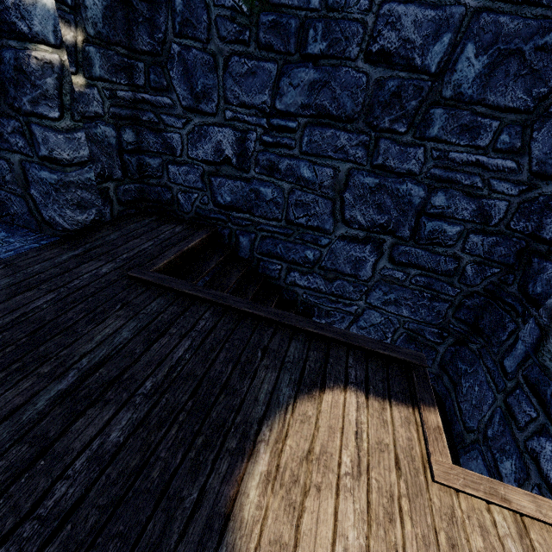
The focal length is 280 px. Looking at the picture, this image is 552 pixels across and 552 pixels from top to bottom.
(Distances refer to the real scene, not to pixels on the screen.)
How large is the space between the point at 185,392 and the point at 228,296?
121 centimetres

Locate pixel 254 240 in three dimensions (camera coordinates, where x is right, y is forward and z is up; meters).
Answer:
(-0.38, 4.76, 0.62)

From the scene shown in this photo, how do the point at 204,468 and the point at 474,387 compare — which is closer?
the point at 204,468

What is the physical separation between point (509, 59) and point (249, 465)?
4557 millimetres

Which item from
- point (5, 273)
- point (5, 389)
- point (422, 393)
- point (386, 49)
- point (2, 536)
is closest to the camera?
point (2, 536)

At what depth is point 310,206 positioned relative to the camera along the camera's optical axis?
4.23 m

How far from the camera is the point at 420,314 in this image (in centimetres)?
453

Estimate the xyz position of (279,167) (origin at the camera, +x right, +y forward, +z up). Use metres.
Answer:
(0.04, 4.10, 1.61)

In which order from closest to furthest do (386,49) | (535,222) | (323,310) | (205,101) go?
(386,49), (535,222), (205,101), (323,310)

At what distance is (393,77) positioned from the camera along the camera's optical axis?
129 inches

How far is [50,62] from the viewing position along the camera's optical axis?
9.30 feet

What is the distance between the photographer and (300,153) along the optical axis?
393 cm

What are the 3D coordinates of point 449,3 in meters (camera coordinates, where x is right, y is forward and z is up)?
(1.82, 2.89, 2.86)

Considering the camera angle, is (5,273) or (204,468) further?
(5,273)

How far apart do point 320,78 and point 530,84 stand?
2.30 metres

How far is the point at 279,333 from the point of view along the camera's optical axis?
2795mm

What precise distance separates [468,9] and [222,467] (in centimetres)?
472

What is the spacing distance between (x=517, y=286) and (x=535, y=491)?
2.27 metres

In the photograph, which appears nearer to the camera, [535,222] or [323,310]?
[535,222]

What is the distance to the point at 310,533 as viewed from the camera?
147 centimetres

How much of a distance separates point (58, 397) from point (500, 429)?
4.52m

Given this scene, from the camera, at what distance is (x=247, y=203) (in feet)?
14.7

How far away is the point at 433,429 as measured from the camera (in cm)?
209
